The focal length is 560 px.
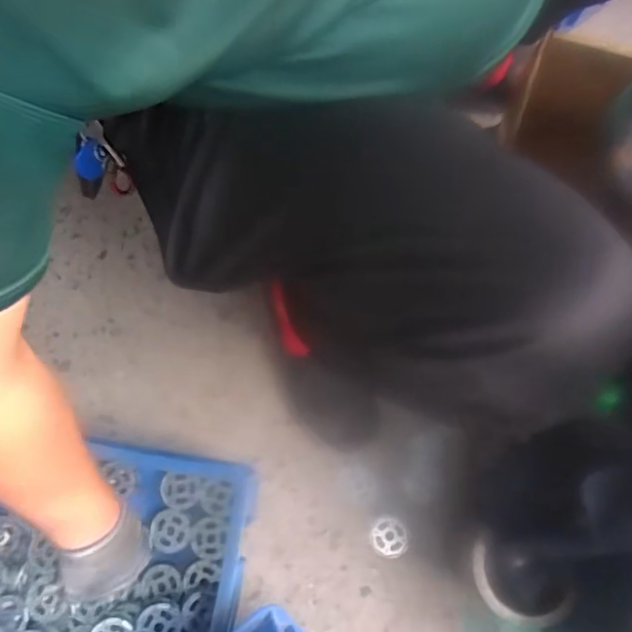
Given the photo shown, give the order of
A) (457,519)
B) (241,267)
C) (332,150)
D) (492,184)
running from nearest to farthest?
(492,184) → (332,150) → (241,267) → (457,519)

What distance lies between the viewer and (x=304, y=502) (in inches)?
28.21

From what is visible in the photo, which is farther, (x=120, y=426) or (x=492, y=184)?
(x=120, y=426)

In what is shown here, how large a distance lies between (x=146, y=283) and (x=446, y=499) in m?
0.49

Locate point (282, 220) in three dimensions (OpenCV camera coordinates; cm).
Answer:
(-2.4, -6.7, 39.1)

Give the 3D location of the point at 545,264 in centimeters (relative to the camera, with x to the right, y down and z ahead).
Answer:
(12.2, -2.7, 29.6)

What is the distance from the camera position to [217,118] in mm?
389

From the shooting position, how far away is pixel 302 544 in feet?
2.32

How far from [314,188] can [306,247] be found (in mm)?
40

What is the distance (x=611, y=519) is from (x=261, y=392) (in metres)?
0.44

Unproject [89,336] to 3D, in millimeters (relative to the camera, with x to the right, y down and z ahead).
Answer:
(-306, 28, 749)

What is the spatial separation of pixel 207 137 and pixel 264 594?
0.56m

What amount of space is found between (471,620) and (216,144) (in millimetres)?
626

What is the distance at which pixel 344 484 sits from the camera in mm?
712

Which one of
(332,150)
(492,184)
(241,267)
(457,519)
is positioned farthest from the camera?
(457,519)

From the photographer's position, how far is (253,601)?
69.4cm

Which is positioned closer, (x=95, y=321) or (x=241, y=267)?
(x=241, y=267)

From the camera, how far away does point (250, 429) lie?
0.73 m

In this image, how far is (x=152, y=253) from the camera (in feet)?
2.59

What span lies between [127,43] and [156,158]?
0.688 feet

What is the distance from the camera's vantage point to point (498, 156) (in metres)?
0.33

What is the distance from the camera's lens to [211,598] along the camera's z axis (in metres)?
0.67

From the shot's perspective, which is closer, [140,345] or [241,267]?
[241,267]
